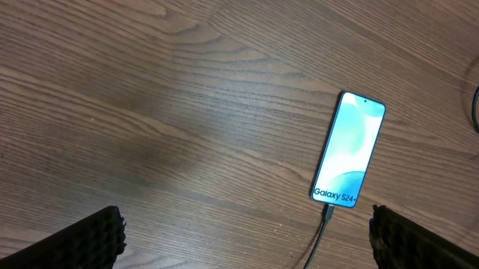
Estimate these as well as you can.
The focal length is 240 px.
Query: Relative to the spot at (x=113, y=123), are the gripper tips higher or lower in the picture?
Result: lower
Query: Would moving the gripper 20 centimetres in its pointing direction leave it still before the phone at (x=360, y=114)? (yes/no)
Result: yes
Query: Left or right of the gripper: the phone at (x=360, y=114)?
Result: right
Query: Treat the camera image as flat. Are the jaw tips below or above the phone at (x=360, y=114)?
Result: below
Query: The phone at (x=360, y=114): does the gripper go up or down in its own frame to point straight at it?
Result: down
